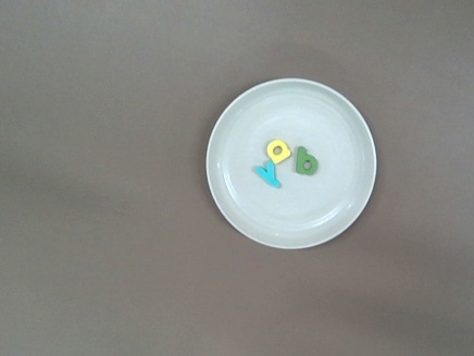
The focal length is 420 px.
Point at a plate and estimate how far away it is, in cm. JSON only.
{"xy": [264, 216], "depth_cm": 52.7}
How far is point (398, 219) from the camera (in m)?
0.529
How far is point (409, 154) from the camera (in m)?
0.506
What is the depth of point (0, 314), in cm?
58.2
